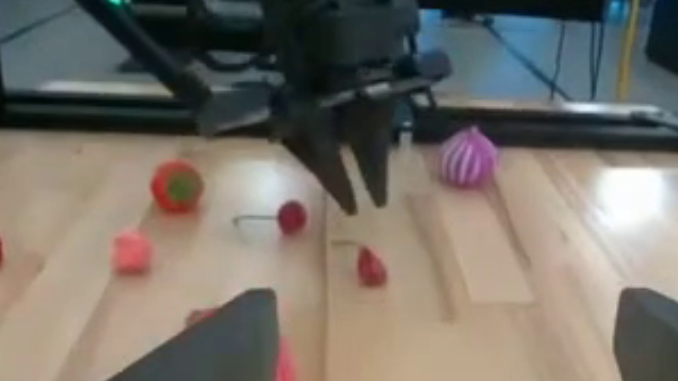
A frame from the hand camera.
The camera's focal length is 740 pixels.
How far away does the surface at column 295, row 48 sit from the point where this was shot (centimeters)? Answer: 48.6cm.
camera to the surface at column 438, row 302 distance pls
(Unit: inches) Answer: 18.3in.
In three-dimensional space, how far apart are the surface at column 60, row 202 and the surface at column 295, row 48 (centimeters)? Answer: 23.5cm.
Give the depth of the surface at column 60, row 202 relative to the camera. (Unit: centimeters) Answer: 58.4cm.
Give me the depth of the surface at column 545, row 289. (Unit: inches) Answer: 19.1in.
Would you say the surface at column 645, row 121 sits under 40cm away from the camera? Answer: No.
